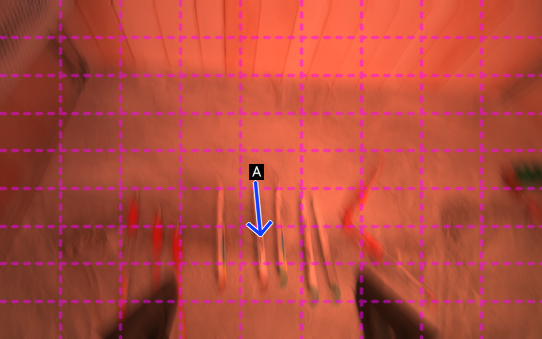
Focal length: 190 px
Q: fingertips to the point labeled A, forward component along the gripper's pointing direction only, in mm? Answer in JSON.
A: {"estimate_mm": 131}
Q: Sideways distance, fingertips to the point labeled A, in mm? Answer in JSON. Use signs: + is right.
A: {"right_mm": -5}
